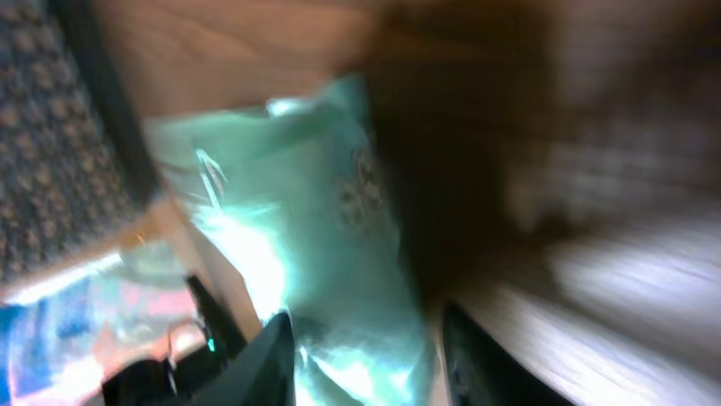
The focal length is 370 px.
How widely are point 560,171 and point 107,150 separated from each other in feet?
1.853

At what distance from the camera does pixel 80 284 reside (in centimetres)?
90.5

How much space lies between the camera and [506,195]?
85 millimetres

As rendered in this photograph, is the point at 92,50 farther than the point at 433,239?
Yes

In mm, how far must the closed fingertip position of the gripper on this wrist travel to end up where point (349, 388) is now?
31

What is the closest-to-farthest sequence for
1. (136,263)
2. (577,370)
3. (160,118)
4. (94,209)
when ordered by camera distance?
(577,370) < (160,118) < (94,209) < (136,263)

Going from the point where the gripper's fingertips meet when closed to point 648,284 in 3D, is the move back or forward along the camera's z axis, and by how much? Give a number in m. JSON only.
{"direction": "back", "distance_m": 0.026}

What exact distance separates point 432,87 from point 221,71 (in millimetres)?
142

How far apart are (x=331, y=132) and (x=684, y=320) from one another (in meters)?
0.090

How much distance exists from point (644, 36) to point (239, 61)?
6.14 inches

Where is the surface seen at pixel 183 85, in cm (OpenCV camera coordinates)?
(-12.2, -8.2, 25.5)

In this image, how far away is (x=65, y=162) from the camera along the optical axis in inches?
18.14

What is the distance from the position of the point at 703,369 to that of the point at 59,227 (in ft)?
2.007

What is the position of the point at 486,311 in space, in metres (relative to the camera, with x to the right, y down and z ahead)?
(0.038, 0.032, 0.106)

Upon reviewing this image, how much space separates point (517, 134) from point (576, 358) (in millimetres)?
56

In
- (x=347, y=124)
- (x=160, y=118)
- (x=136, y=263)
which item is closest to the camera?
(x=347, y=124)

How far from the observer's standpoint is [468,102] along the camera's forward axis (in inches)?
3.29

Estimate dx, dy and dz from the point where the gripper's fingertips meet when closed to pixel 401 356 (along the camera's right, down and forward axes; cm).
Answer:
(1.5, 1.5, 2.3)

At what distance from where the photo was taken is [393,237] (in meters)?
0.119

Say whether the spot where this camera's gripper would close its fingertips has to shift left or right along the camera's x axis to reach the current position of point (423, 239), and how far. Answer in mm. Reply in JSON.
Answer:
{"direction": "right", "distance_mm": 21}

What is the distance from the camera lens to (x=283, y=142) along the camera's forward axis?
0.110 metres

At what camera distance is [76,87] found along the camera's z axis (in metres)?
0.445

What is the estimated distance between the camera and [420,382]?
0.123 meters

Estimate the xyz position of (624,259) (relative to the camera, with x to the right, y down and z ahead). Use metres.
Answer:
(0.052, 0.011, 0.070)

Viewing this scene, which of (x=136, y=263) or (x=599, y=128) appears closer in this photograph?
(x=599, y=128)

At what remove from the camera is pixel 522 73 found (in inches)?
2.82

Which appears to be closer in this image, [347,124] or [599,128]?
[599,128]
